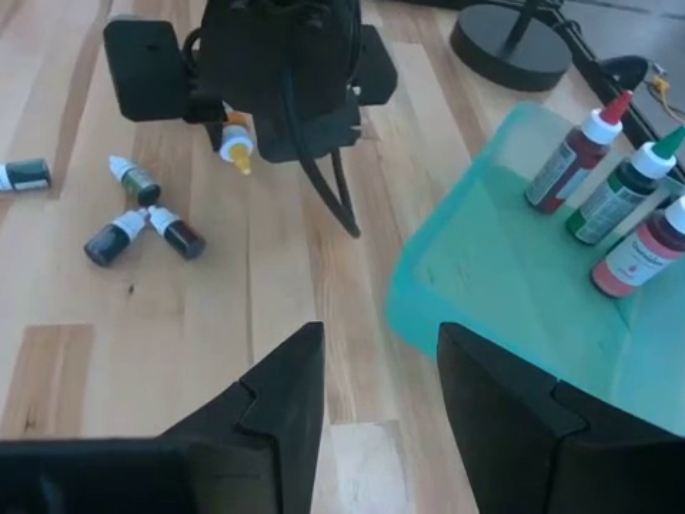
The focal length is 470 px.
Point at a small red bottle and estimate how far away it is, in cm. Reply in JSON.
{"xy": [580, 154], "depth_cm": 37.8}
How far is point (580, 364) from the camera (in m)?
0.343
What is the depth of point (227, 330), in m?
0.300
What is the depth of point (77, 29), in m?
0.449
